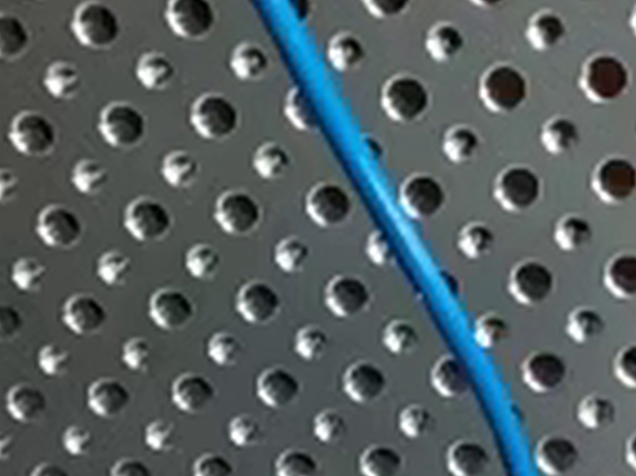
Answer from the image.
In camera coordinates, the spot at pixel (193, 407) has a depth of 0.31 m.
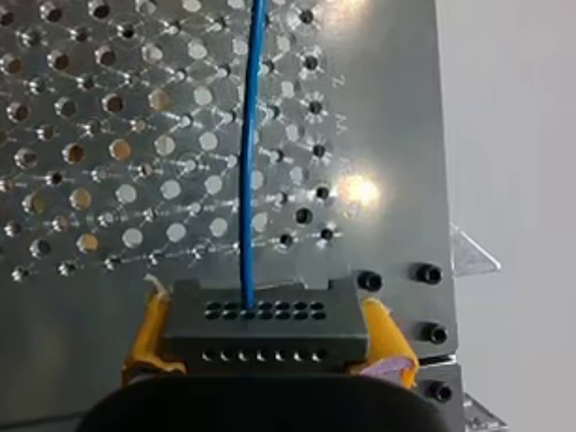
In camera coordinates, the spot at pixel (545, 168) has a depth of 0.31 m.
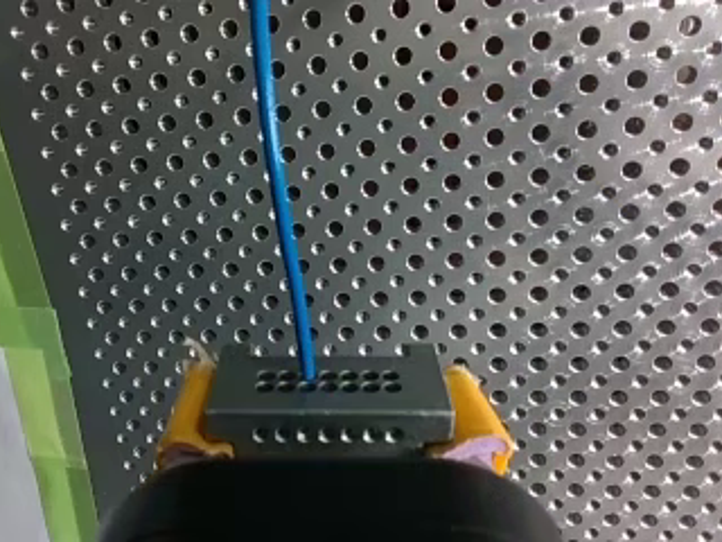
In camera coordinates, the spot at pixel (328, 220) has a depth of 0.35 m.
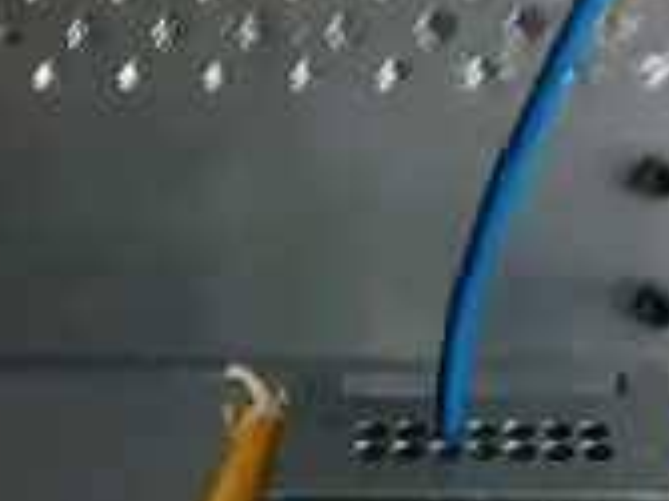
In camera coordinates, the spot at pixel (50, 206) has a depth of 0.29 m.
